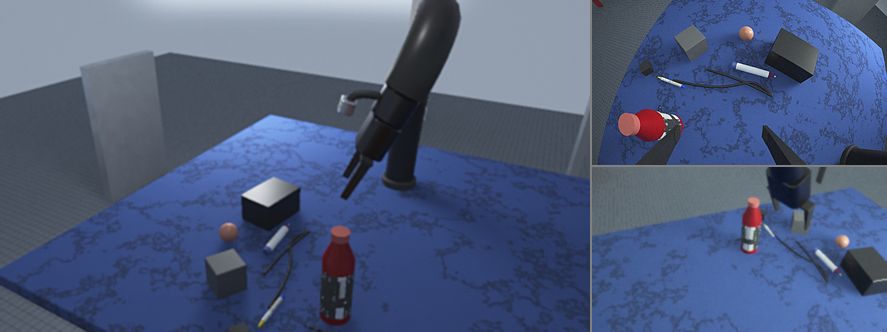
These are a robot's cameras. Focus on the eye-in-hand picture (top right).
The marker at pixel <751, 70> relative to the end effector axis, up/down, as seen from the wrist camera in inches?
2.0 inches up

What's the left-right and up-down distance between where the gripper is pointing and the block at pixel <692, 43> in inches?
2.6 inches to the left, 4.5 inches up

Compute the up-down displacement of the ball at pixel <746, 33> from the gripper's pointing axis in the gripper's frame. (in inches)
5.6 inches up

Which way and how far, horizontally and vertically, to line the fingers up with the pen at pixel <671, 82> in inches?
4.8 inches to the left, 0.8 inches up

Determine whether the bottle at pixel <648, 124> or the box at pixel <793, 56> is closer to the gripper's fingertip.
the bottle

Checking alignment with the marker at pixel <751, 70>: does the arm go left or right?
right

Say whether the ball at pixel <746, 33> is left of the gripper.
no

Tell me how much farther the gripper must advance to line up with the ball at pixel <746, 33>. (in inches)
8.9 inches

